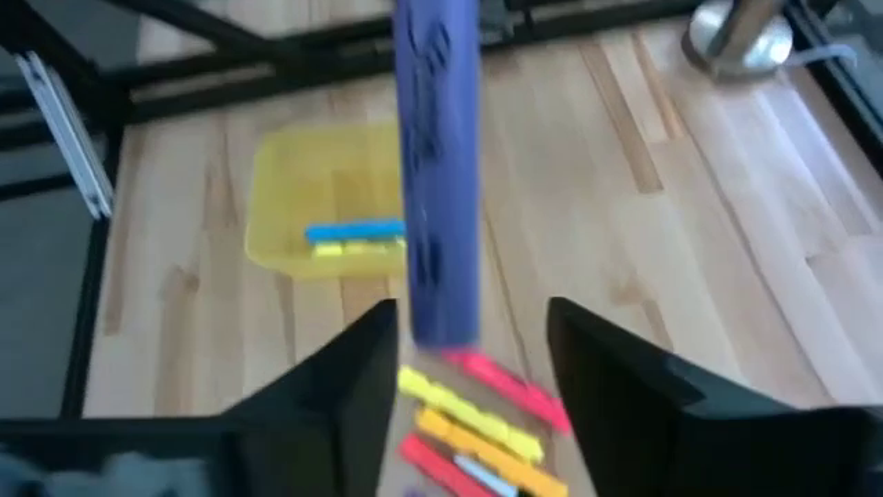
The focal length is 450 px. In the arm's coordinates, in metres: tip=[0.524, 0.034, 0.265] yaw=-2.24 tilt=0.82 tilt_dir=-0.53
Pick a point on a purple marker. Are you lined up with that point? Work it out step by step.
Purple marker: pixel (440, 180)
Spot straight below the gripper: (482, 322)
Offset right in the picture ≈ -0.006 m
Offset up in the picture ≈ 0.023 m
Picture right, in the arm's axes = (cos(yaw), sin(yaw)) = (cos(-2.24), sin(-2.24)) = (-0.620, -0.784)
Picture up, in the arm's axes = (-sin(yaw), cos(yaw)) = (0.784, -0.620)
Move = offset right × picture right + offset up × picture up = -0.006 × (-0.620, -0.784) + 0.023 × (0.784, -0.620) = (0.022, -0.010) m
Goal = tip + move = (0.524, 0.034) + (0.022, -0.010) = (0.546, 0.024) m
Distance to move = √(0.022² + (-0.010)²) = 0.024 m
Lined up (within 0.02 m)? 0.024 ≥ 0.02, so no
